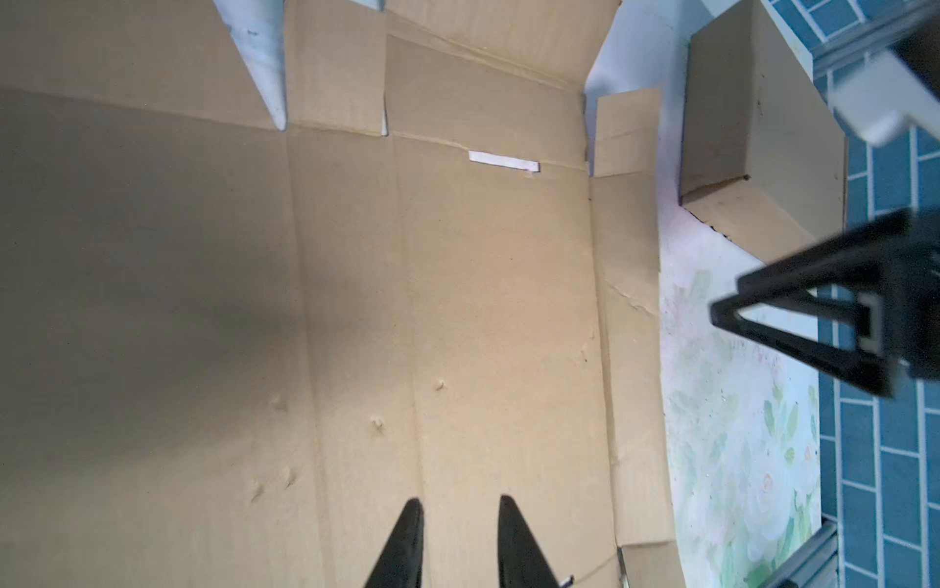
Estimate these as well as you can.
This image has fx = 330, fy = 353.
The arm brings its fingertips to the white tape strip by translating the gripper 0.020 m to the right, 0.080 m up and 0.167 m forward.
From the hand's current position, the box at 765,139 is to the right.
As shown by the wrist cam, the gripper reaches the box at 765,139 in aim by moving up.
